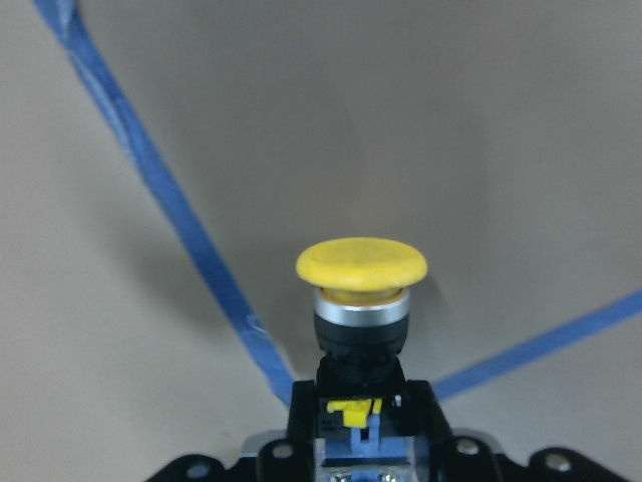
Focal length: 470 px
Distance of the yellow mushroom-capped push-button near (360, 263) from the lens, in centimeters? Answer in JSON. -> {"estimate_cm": 13.8}
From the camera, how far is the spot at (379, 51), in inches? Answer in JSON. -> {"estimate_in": 6.6}
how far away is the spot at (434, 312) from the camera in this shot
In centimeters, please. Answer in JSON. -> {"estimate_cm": 20.0}
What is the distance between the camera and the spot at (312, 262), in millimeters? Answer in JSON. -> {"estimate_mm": 141}
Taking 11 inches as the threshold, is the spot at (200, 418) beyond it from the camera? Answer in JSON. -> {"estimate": false}
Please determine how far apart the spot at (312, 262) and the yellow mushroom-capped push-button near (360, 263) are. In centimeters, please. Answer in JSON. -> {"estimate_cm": 1.5}
